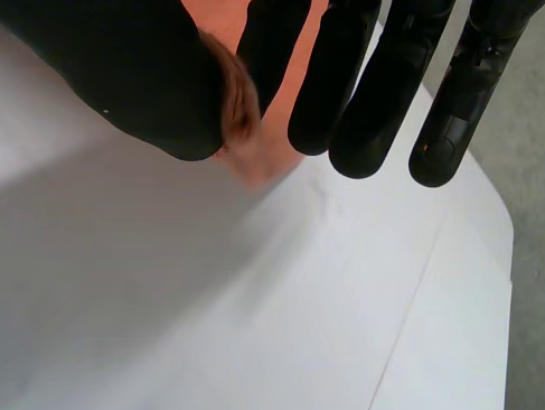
Prompt: Given the point at (158, 397) and the point at (511, 193), return the one closer to the camera.
Response: the point at (158, 397)

Prompt: Given the point at (529, 187) and the point at (478, 363), return the one closer to the camera.
Response: the point at (478, 363)

Prompt: Given the point at (204, 213) and the point at (290, 224), return the one closer to the camera.
Response: the point at (204, 213)

Prompt: Estimate the camera's range to the point at (320, 286).
Response: 0.27 metres

Prompt: Find the real distance, not the image one, between the point at (290, 224) and the point at (529, 187).
Response: 0.49 metres

Prompt: I want to know how far the point at (511, 193) is from the point at (320, 286).
Response: 0.48 metres

Prompt: What distance separates the point at (478, 363) from the point at (158, 397)?
Response: 0.28 metres

